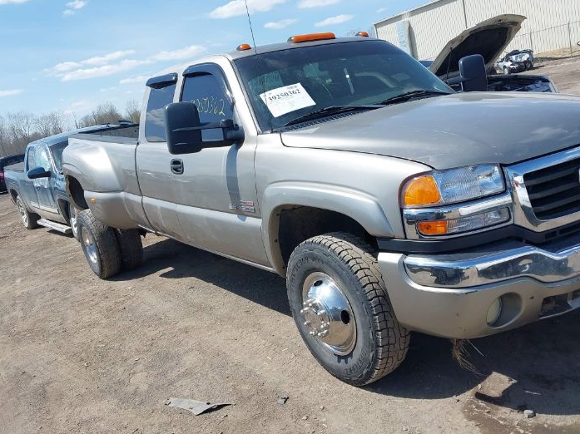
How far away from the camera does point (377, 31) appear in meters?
53.1

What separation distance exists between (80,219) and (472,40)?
5443 mm

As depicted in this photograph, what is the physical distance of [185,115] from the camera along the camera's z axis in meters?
3.61

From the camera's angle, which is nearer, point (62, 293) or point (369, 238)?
point (369, 238)

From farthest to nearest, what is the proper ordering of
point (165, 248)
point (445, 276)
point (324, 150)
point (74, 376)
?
point (165, 248)
point (74, 376)
point (324, 150)
point (445, 276)

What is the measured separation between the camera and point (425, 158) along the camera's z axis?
266cm

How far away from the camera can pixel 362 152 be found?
290cm

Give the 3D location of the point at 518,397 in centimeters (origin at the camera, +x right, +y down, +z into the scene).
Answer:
(116, 91, 296)

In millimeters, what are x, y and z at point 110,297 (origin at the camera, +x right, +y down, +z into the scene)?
(-1838, 820, 5897)

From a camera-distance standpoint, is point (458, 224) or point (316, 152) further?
point (316, 152)

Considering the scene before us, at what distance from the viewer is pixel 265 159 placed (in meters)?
3.50

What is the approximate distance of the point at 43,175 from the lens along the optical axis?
27.6 feet

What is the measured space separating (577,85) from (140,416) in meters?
17.7

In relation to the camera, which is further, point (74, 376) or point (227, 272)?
point (227, 272)

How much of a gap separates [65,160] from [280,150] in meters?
3.98

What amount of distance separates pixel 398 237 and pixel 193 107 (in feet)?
5.38

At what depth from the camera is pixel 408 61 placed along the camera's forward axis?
4468 mm

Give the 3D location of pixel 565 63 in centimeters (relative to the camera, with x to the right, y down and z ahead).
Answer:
(1441, -804, 3039)

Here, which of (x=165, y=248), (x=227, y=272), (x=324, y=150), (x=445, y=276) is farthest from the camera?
(x=165, y=248)

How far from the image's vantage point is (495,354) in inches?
133

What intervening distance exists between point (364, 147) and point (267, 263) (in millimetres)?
1220

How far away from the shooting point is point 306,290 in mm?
3375

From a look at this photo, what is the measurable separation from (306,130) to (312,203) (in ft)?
1.80
